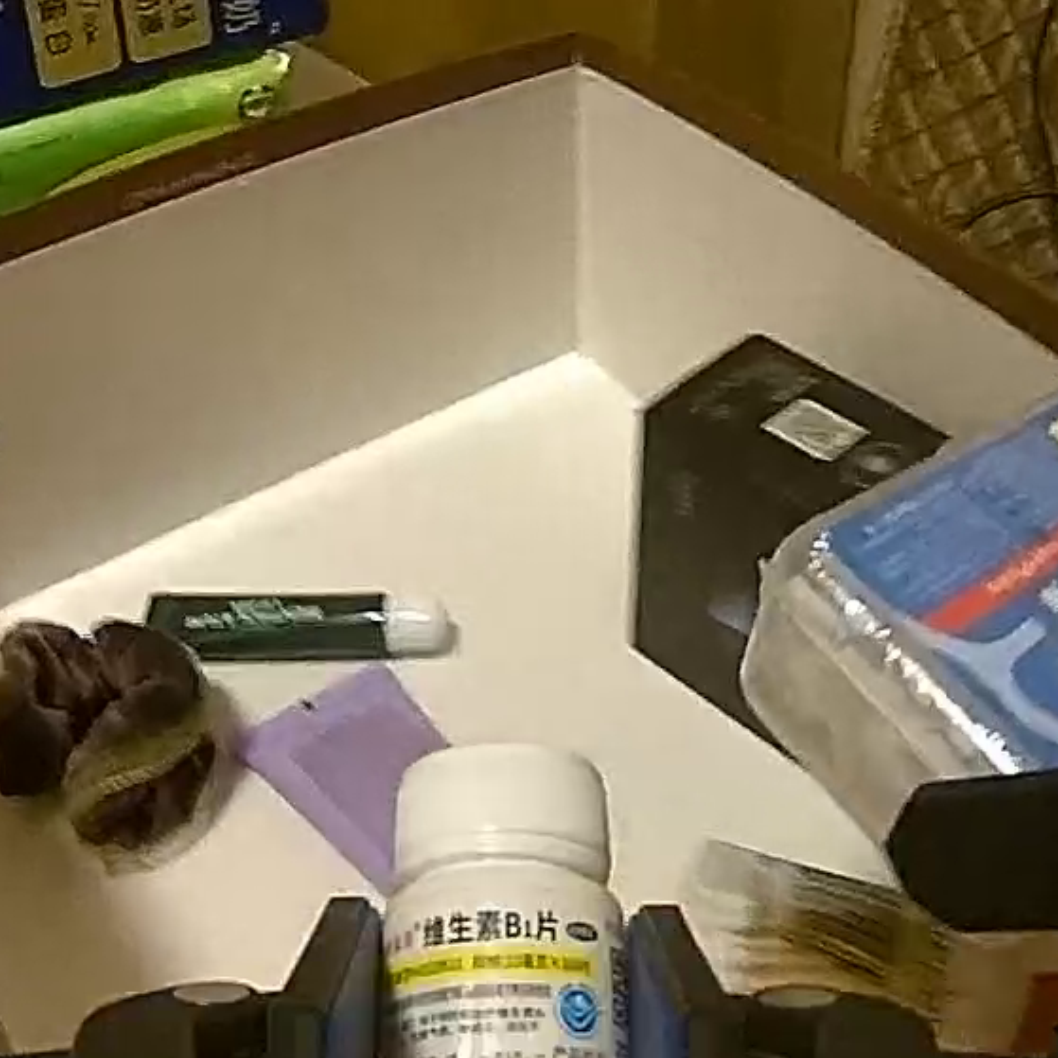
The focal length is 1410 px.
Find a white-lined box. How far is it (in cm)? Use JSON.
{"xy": [235, 279], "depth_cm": 36.1}
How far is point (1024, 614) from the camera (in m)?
0.165
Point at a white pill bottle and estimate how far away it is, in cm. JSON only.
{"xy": [500, 969], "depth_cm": 13.8}
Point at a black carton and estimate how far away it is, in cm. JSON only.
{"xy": [765, 487], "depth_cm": 30.2}
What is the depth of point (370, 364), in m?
0.408
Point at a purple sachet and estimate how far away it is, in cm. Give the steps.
Position in the image: (345, 756)
Edge pixels: (305, 819), (416, 703)
Size in pixels = √((416 − 305)² + (819 − 703)²) = 161 px
True size ≈ 4.0 cm
Depth = focal length × true size / size in pixels = 1410 × 4.0 / 161 = 35.0 cm
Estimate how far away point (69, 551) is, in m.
0.382
